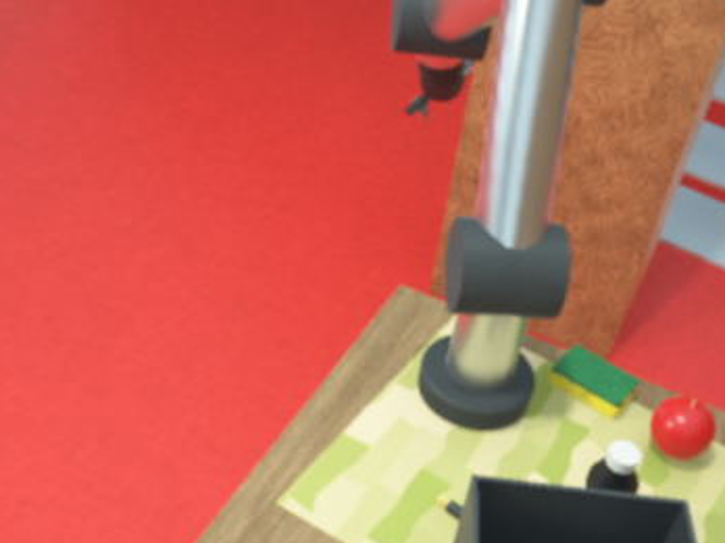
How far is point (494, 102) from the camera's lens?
0.952m

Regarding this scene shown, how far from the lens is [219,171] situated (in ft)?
8.865

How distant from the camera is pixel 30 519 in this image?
1761mm

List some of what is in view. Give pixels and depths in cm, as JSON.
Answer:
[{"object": "sponge", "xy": [594, 381], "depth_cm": 112.0}]

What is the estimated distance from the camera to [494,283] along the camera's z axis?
967 millimetres

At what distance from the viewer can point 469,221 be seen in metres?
0.987

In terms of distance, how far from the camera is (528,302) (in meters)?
0.980
